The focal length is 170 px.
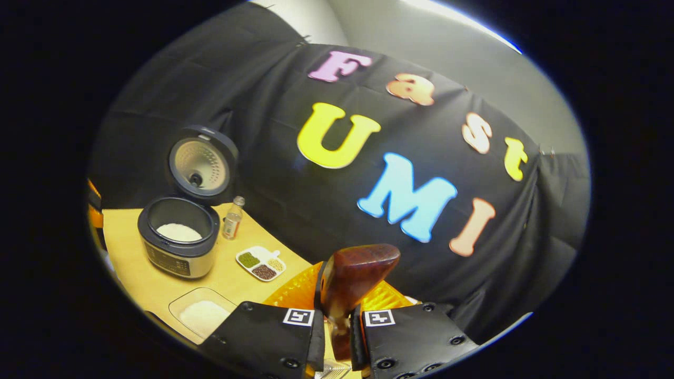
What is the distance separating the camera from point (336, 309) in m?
0.074

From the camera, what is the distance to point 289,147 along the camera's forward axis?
720mm

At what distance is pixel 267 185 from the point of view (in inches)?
29.61

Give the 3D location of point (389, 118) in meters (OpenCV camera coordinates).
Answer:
(0.236, -0.379, 0.663)

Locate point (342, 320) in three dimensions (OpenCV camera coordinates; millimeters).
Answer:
(3, 93, 78)

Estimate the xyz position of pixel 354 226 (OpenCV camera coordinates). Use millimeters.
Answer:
(70, 155, 678)

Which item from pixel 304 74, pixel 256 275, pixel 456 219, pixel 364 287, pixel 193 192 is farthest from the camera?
pixel 304 74

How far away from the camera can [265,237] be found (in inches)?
27.06

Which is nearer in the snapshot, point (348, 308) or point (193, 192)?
point (348, 308)

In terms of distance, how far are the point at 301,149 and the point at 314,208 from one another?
0.293 metres

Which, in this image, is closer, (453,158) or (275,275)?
(275,275)

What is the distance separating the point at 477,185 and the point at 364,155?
601 millimetres

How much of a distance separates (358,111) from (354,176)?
34.2 cm

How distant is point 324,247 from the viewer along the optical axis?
27.39 inches

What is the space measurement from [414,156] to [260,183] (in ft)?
2.369

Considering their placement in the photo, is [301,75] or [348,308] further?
[301,75]

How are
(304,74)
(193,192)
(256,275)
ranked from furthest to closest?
(304,74) → (256,275) → (193,192)

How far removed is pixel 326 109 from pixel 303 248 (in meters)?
0.730

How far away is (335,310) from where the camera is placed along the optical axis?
2.91 inches

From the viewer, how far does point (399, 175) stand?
0.656 m

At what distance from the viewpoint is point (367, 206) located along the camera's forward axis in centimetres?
66.9

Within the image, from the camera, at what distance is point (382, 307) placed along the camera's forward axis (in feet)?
0.246

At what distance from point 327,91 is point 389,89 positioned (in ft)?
1.033
